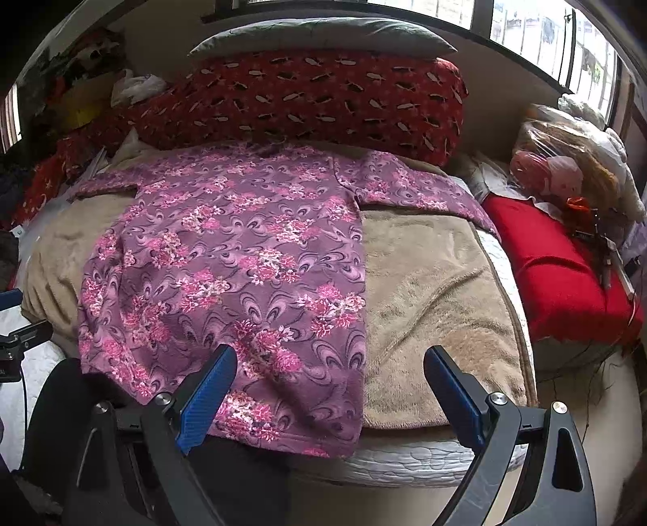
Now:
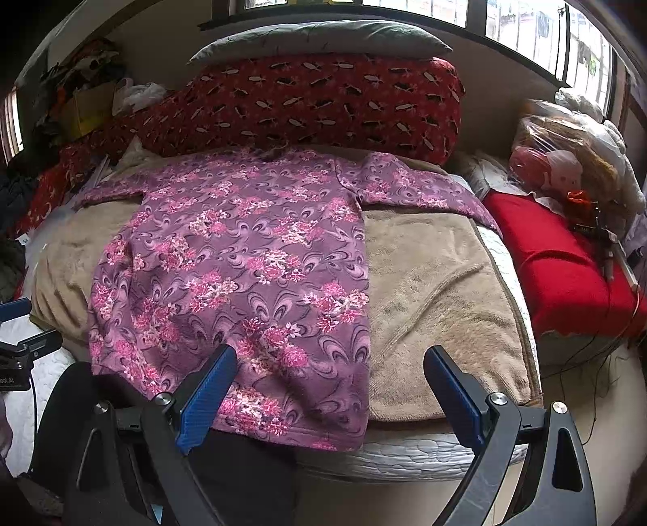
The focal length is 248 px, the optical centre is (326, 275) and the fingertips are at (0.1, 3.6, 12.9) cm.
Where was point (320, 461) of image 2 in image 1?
[313, 466]
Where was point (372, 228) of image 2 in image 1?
[370, 229]
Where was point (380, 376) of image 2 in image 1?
[375, 383]
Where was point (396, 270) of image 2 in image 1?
[394, 273]
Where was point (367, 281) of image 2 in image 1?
[363, 284]
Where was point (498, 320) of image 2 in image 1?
[496, 327]
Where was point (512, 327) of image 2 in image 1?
[510, 334]
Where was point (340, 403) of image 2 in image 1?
[333, 410]
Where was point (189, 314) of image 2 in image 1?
[180, 314]
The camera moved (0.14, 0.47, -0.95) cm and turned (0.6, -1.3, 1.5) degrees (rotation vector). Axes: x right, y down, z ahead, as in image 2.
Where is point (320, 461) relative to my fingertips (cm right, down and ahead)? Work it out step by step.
Same point in image 1: (313, 466)
Lens distortion: too large to triangulate
Estimated depth ≈ 21.4 cm
Right of the camera ≈ -0.6 cm
Down from the camera ≈ 20.2 cm
Offset = (right, down, depth) − fingertips = (-0.6, 20.2, 21.4) − (0.1, 3.6, 12.9) = (-0.7, 16.6, 8.5) cm
Between the fingers? no
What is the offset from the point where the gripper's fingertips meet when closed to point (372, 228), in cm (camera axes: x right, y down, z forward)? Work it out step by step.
Same point in image 1: (370, 229)
Lens distortion: small
Without the rotation = (370, 229) rotated by (-0.6, 1.3, -1.5) degrees = (375, 230)
Parallax in x = 375 − 372 = 3 px, too small to triangulate
Estimated depth ≈ 36.3 cm
Right of the camera ≈ 6.9 cm
Down from the camera ≈ -7.0 cm
Offset = (right, down, depth) − fingertips = (6.9, -7.0, 36.3) − (0.1, 3.6, 12.9) = (6.8, -10.6, 23.4) cm
Between the fingers? no
